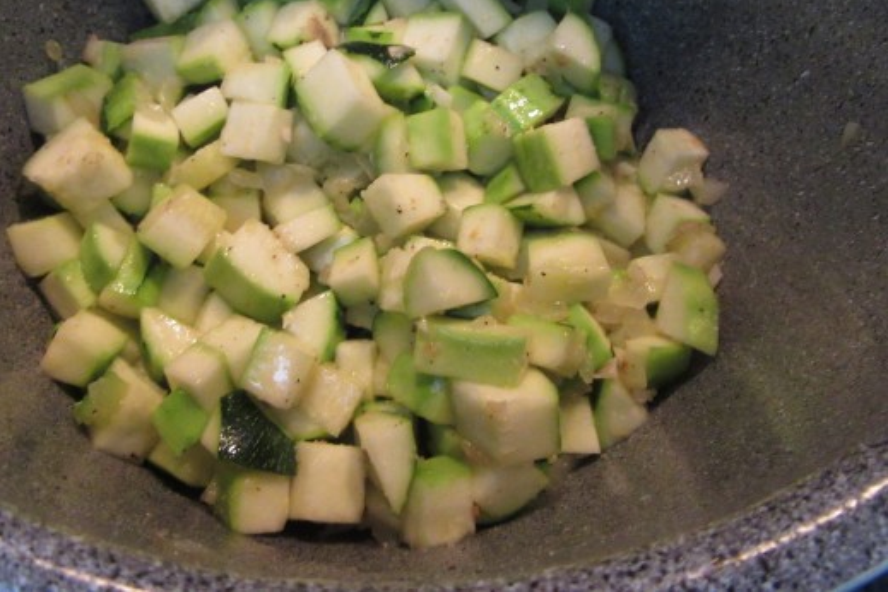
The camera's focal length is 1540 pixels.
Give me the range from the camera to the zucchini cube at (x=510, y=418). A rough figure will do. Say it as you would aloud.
thirty-four centimetres
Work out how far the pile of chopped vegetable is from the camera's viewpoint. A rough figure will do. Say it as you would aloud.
thirty-eight centimetres
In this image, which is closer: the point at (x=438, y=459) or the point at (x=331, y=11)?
the point at (x=438, y=459)
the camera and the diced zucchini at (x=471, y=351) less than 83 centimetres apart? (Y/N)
Y
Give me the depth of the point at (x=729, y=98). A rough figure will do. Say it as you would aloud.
thirty-nine centimetres
